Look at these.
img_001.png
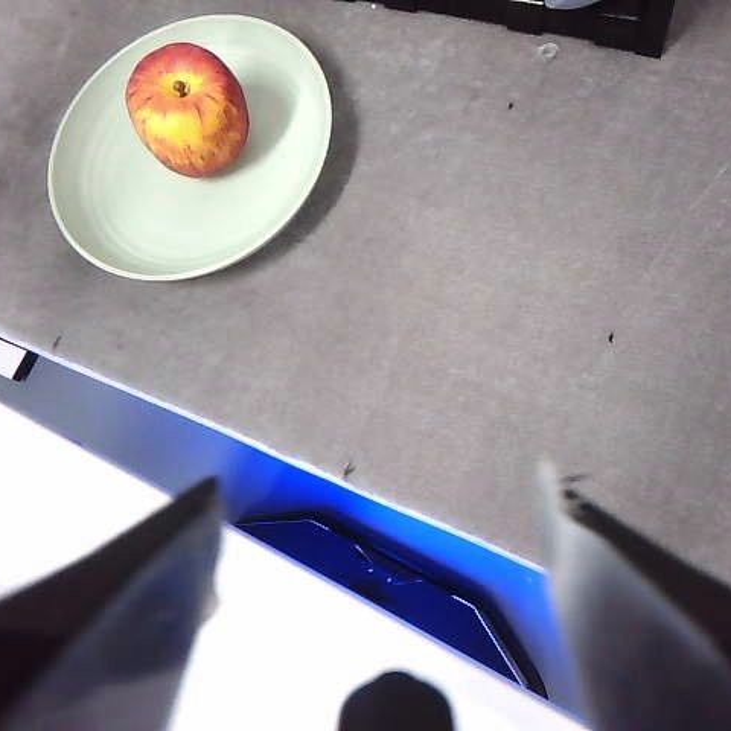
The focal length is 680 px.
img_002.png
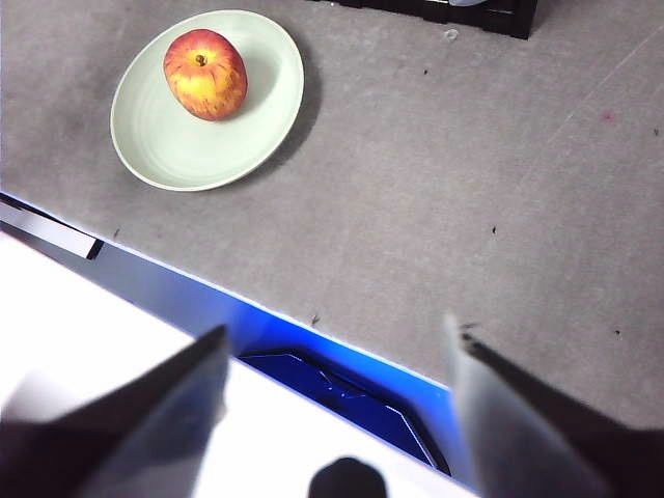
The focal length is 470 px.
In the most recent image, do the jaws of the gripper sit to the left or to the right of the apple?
right
